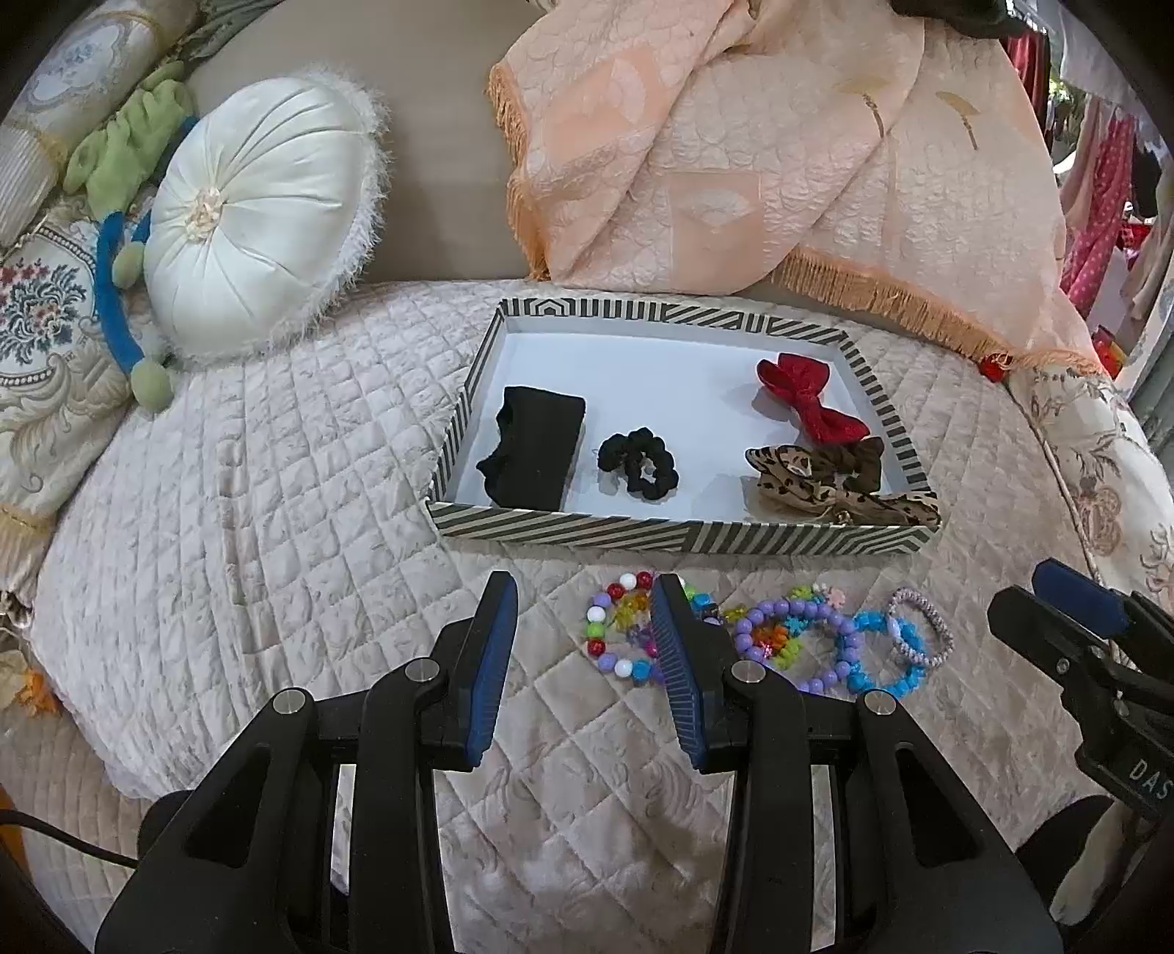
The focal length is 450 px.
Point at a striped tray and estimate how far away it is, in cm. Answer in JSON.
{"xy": [683, 538], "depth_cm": 24.4}
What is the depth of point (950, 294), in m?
0.38
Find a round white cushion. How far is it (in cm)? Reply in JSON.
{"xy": [250, 221], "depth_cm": 32.1}
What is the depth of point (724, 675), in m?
0.08
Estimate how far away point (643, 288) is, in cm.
45.4
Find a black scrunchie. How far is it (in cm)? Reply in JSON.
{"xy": [637, 463], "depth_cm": 28.5}
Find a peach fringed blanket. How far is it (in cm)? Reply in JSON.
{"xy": [771, 147], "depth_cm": 33.4}
